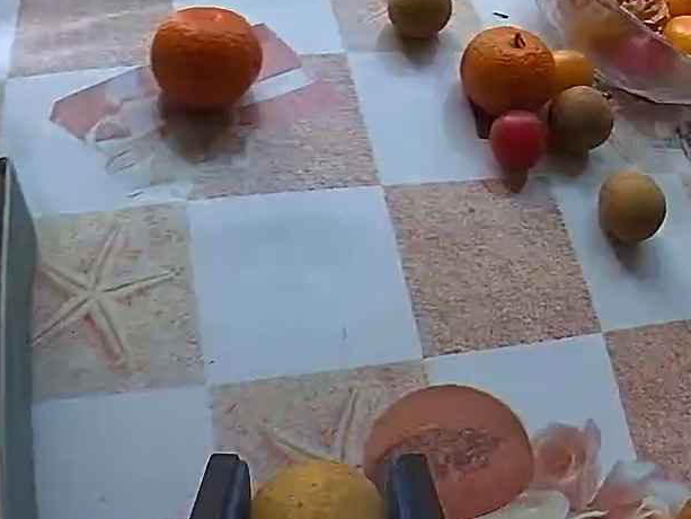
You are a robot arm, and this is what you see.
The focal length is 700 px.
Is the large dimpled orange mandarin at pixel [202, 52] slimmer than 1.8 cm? no
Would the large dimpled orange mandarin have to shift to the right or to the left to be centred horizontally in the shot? right
